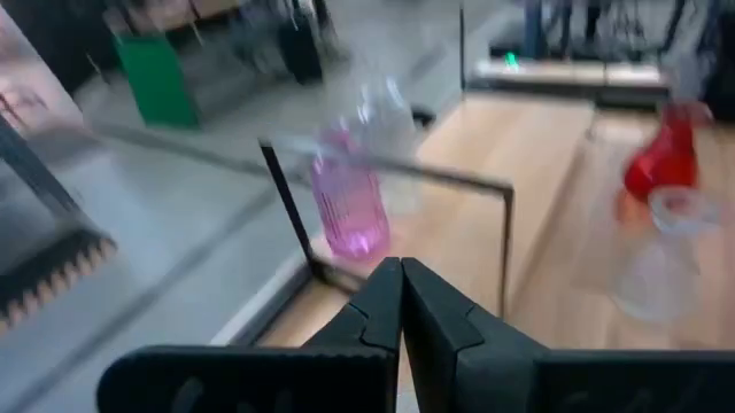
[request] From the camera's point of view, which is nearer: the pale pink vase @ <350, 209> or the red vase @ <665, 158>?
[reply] pale pink vase
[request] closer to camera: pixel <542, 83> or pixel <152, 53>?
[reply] pixel <542, 83>
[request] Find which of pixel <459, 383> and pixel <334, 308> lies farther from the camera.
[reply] pixel <334, 308>
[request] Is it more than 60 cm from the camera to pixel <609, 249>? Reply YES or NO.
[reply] NO.
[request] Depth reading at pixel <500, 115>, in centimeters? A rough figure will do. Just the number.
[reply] 55
